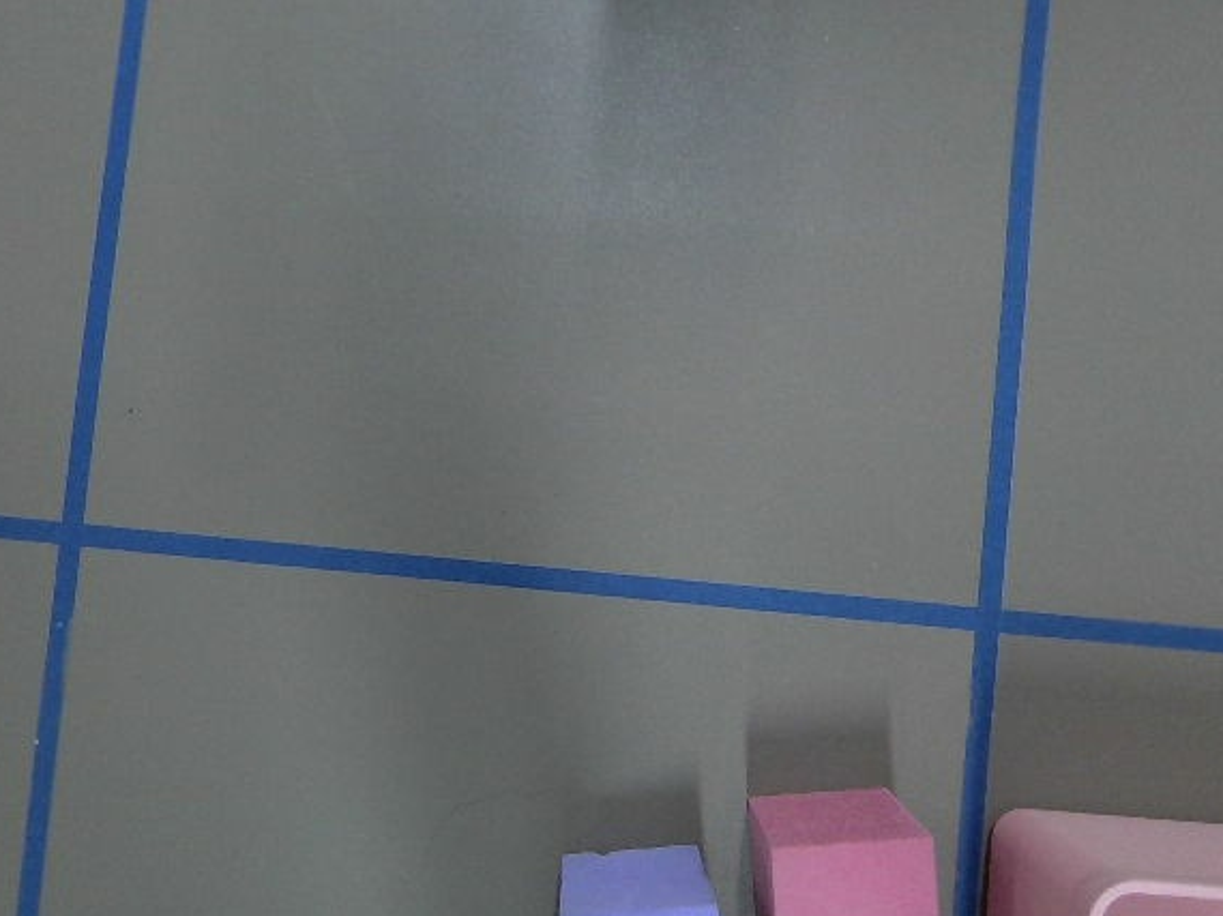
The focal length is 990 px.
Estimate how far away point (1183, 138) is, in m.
0.427
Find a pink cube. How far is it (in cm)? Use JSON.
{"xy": [844, 872], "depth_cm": 36.3}
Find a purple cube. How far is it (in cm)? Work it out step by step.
Location: (640, 904)
Edges: (558, 900), (715, 900)
Apparent size = 715 - 558 = 157 px
True size ~ 6.0 cm
Depth = focal length * true size / apparent size = 990 * 6.0 / 157 = 37.8 cm
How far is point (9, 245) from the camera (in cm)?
44.6
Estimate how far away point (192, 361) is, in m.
0.441
